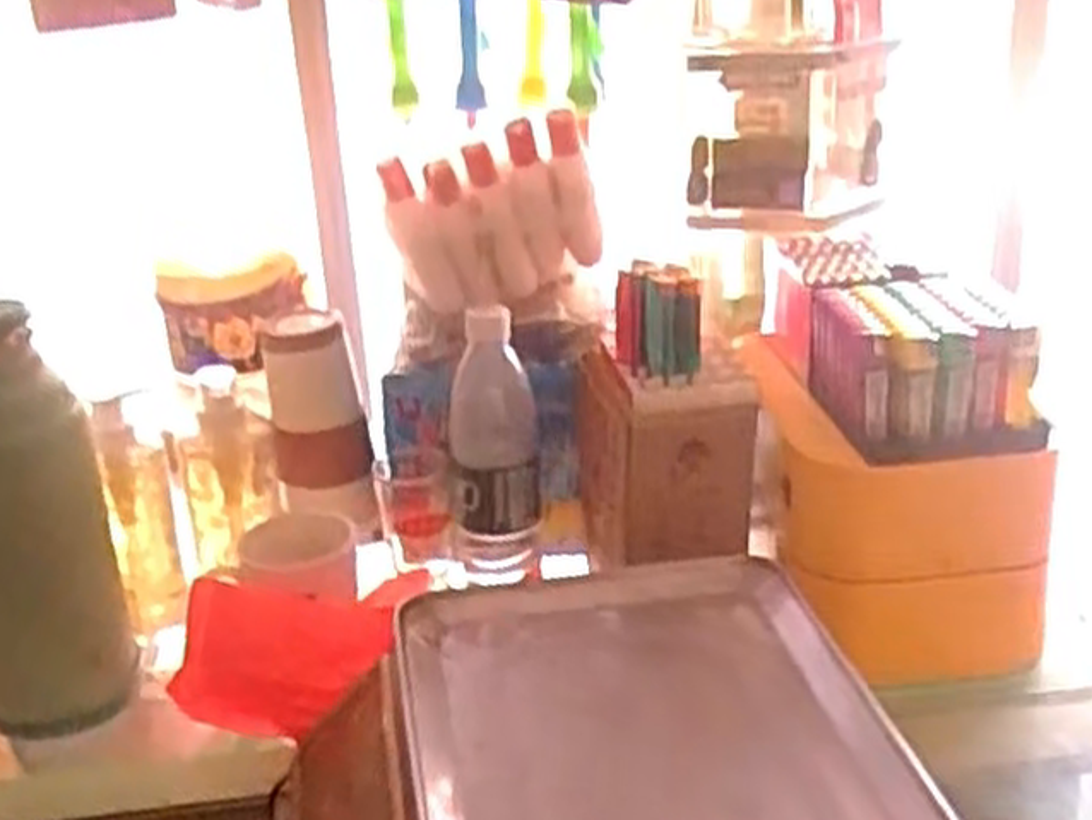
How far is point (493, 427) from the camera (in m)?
0.962
